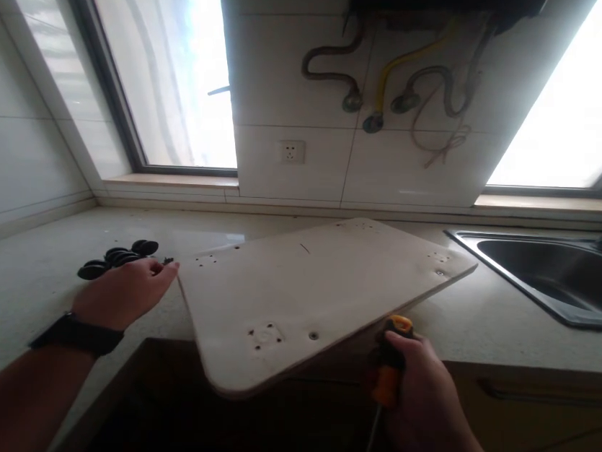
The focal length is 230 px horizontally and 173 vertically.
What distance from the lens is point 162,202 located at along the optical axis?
836 mm

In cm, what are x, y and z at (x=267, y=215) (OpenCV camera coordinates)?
(-12.5, -5.1, 82.1)

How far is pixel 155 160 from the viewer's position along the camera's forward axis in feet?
3.247

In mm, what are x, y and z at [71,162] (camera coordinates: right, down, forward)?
(-784, -289, 735)

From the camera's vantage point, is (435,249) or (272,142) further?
(272,142)

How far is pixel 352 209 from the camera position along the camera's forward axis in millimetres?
822

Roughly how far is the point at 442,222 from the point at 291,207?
0.572 meters

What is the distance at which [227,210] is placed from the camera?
0.825 meters

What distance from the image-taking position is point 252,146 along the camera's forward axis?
0.693 meters

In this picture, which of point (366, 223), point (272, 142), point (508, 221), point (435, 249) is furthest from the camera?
point (508, 221)

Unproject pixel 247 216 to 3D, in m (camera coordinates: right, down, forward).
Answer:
(-0.201, -0.045, 0.828)

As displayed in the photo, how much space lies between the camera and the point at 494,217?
2.831ft

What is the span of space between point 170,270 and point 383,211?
733 mm

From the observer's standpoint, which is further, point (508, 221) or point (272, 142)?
point (508, 221)

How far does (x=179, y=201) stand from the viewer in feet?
2.717

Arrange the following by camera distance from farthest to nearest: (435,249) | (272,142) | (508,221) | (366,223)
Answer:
(508,221)
(272,142)
(366,223)
(435,249)

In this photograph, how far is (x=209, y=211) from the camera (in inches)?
32.80

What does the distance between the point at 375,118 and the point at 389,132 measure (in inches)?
2.98

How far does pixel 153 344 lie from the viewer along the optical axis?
1.082 ft

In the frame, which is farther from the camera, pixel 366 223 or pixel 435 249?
pixel 366 223

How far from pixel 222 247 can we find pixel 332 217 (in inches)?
18.83

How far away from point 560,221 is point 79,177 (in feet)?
5.895

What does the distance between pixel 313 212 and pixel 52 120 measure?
0.891m
